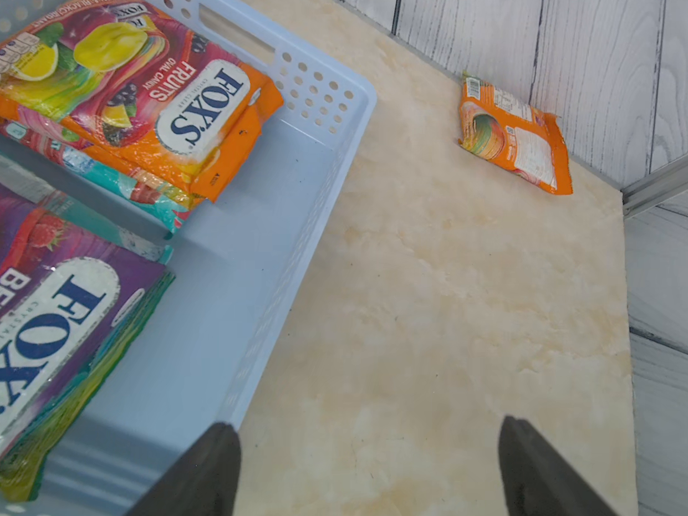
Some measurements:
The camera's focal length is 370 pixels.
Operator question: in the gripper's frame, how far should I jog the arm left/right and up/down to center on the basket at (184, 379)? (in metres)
0.127 metres left, 0.116 metres down
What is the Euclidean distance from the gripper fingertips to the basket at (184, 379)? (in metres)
0.207 metres
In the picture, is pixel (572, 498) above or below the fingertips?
below
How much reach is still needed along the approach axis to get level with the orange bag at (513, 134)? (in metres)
0.401 metres
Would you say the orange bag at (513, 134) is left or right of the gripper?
right
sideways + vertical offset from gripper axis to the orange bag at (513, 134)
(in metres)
0.175 metres right, 0.037 metres down
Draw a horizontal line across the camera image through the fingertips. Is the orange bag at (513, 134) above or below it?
above
